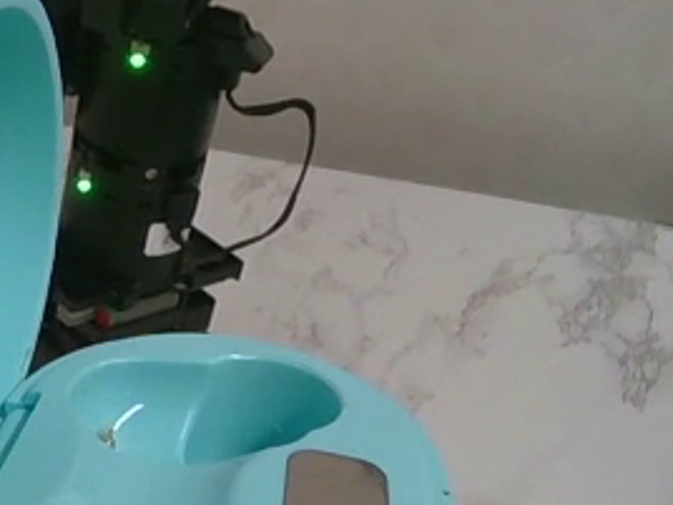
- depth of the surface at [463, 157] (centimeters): 75.3
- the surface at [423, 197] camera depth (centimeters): 67.9
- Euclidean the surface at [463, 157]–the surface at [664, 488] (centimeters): 33.2
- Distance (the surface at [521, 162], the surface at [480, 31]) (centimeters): 10.2
